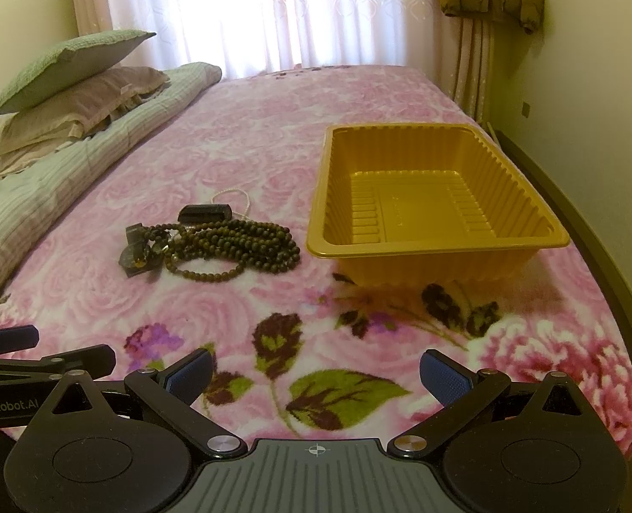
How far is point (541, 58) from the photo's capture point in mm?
1153

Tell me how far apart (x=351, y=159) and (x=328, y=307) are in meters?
0.23

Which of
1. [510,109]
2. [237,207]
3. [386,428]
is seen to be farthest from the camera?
[510,109]

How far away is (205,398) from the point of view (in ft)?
0.67

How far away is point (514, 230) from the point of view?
265mm

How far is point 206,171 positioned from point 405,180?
0.32 m

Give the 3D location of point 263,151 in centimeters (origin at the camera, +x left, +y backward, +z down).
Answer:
(9.5, -55.4, -19.3)

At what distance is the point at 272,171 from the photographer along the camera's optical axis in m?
0.47

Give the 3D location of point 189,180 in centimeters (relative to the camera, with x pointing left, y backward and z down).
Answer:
(20.9, -48.9, -12.8)

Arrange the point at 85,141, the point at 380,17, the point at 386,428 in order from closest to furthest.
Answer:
the point at 386,428
the point at 85,141
the point at 380,17

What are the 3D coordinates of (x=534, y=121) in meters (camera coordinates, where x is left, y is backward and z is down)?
(-1.264, -1.405, -0.811)

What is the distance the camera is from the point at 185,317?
26.7cm

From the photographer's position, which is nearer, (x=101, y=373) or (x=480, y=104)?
(x=101, y=373)

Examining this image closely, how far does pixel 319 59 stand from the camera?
164.3 centimetres

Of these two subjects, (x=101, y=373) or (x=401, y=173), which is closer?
(x=101, y=373)

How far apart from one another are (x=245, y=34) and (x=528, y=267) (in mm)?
1967

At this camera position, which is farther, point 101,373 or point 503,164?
point 503,164

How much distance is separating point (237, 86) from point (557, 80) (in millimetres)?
1563

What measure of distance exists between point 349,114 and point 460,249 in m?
0.58

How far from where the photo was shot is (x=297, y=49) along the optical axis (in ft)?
5.25

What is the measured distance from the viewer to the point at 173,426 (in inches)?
2.30

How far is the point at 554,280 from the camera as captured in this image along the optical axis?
0.25 meters

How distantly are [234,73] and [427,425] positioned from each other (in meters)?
2.13
